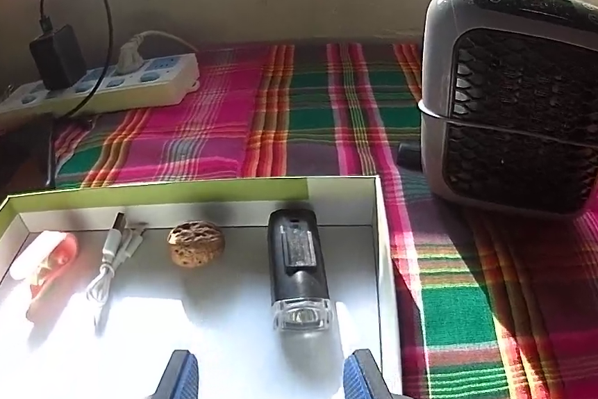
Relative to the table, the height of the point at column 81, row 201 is 0.03 metres.
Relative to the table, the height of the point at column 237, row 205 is 0.02 metres.
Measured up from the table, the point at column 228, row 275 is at 0.00 metres.
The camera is 0.17 metres above the table.
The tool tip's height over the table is 0.06 metres.
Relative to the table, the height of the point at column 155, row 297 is 0.00 metres.
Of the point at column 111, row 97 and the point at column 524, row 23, the point at column 524, row 23 is higher.
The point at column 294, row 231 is 0.02 metres above the table.
